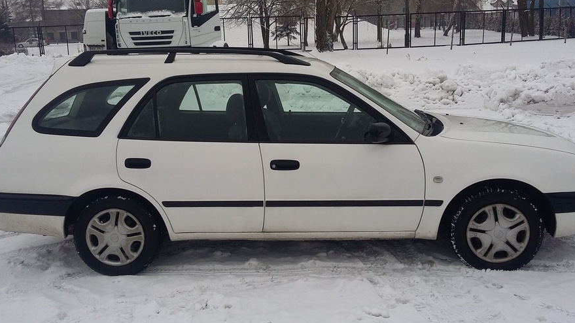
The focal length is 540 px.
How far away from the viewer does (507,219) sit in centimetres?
424

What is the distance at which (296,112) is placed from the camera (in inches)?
190

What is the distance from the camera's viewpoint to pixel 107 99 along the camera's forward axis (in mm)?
4412

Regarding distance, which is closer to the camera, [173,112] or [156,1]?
[173,112]

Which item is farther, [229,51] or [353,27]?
[353,27]

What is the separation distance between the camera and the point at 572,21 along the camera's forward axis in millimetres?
29005

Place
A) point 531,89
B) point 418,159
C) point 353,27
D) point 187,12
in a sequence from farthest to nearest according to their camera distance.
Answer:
1. point 353,27
2. point 187,12
3. point 531,89
4. point 418,159

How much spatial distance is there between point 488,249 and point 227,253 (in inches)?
86.0

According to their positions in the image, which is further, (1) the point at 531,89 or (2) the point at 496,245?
(1) the point at 531,89

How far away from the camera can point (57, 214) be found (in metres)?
4.31

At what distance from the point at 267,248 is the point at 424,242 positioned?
144cm

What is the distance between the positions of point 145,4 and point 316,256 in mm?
14697

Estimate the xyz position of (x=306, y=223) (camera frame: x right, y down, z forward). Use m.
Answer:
(0.15, 0.49, 4.30)

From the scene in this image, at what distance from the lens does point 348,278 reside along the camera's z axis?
4223 millimetres

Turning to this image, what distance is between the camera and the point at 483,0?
46547mm

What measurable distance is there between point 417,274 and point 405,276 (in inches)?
4.1

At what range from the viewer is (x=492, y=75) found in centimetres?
1189

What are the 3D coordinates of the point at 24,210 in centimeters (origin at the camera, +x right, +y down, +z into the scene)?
(-209, 39, 434)

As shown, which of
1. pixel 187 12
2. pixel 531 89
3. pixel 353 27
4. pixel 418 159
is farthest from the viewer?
pixel 353 27

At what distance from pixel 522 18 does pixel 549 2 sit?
110 ft

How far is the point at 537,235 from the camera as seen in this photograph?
4.22 meters

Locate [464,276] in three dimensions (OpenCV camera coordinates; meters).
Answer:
(1.38, 0.89, 4.23)

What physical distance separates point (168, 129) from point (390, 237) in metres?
1.97
